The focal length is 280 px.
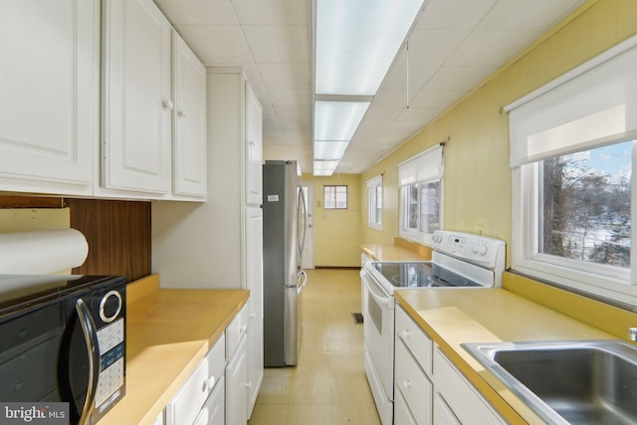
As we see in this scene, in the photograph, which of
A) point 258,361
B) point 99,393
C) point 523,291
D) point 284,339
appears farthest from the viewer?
point 284,339

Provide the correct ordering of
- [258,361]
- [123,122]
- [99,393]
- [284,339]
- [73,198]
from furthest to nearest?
[284,339]
[258,361]
[73,198]
[123,122]
[99,393]

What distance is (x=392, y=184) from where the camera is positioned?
4109mm

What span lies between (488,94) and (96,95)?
2072 millimetres

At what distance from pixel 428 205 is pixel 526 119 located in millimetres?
1616

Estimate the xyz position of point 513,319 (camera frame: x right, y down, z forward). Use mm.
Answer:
(813, 449, 1148)

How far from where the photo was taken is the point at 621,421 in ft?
2.77

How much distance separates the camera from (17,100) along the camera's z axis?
0.58 m

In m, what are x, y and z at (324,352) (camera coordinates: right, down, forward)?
(0.06, 1.36, 2.67)

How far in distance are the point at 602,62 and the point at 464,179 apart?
3.77 feet

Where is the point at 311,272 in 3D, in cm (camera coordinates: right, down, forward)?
(-17, 134, 615)

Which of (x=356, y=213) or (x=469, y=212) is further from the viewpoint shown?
(x=356, y=213)

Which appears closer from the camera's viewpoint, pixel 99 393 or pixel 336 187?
pixel 99 393

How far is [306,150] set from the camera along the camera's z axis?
391cm

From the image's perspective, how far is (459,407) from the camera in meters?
0.91

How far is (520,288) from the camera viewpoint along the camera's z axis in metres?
1.50

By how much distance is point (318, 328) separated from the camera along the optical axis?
10.5ft

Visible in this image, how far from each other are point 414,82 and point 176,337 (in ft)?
6.21

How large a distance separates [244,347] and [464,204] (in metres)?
1.88

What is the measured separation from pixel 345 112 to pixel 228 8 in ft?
4.10

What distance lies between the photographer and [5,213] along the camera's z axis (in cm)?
90

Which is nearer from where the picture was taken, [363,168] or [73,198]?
[73,198]

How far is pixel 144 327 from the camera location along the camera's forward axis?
3.75 feet
